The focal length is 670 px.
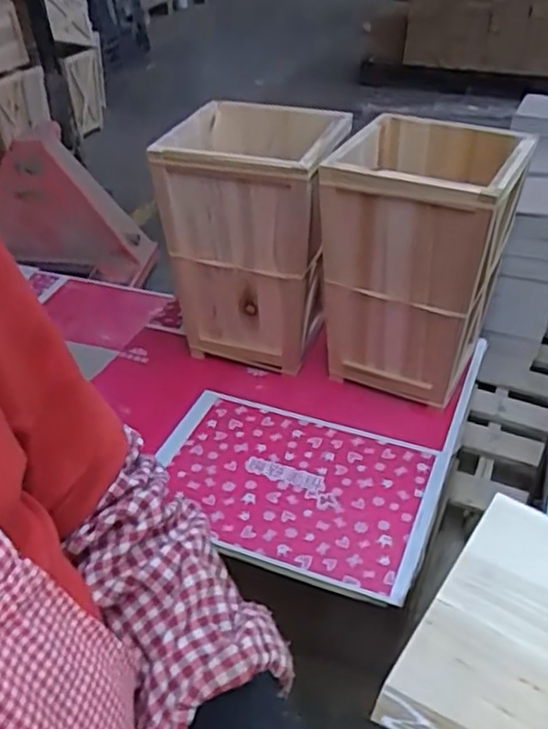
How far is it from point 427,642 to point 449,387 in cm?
64.8

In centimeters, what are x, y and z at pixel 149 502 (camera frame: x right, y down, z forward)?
(-6.8, 7.6, 36.1)

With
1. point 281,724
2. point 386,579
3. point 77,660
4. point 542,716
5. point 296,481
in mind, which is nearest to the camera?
point 77,660

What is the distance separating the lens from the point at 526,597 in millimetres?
483

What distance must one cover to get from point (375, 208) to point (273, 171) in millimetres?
151

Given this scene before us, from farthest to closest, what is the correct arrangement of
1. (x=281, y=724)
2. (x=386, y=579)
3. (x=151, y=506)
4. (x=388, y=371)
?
(x=388, y=371), (x=386, y=579), (x=151, y=506), (x=281, y=724)

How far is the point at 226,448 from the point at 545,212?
3.013 feet

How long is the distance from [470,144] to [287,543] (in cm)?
66.2

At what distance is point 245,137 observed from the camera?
3.822 feet

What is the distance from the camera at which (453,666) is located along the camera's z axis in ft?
1.44

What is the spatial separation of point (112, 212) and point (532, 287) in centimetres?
134.9

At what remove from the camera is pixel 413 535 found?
2.893 feet

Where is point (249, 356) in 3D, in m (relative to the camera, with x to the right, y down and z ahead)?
(-0.043, -0.014, 1.170)

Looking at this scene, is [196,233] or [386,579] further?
[196,233]

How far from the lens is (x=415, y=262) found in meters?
0.95

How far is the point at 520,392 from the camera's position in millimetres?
1685

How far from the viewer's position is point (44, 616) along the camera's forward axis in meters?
0.23

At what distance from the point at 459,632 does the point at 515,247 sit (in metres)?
1.21

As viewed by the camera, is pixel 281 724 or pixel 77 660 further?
pixel 281 724

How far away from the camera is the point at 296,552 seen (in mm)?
876

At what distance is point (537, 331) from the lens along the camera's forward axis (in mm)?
1621

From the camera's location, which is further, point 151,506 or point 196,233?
point 196,233

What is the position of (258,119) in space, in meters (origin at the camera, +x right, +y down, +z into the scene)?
(-0.026, -0.404, 1.133)
